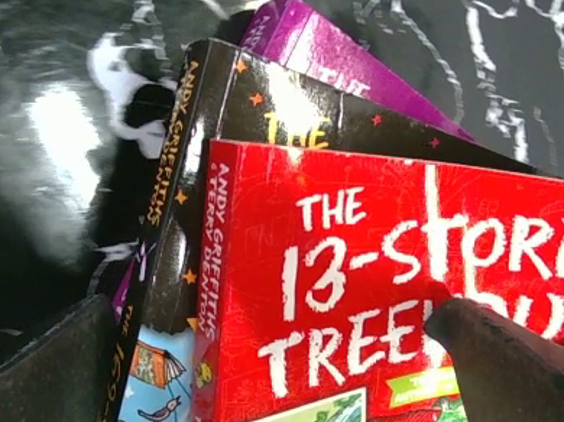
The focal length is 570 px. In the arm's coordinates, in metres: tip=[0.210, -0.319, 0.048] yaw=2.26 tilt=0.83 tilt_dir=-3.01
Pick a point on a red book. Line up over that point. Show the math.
Red book: at (405, 324)
Spot straight below the gripper: (284, 313)
Offset right in the picture ≈ 0.023 m
Offset up in the picture ≈ 0.000 m
Picture right, in the arm's axes = (cos(yaw), sin(yaw)) = (cos(2.26), sin(2.26)) = (-0.636, 0.772)
Picture up, in the arm's axes = (-sin(yaw), cos(yaw)) = (-0.772, -0.636)
Move = offset right * picture right + offset up * picture up = 0.023 * (-0.636, 0.772) + 0.000 * (-0.772, -0.636) = (-0.015, 0.018) m
Target = tip + move = (0.210, -0.319) + (-0.015, 0.018) = (0.195, -0.301) m
Length of the move = sqrt((-0.015)^2 + 0.018^2) = 0.023 m
Lined up to begin with (within 0.02 m)? 0.023 >= 0.02, so no
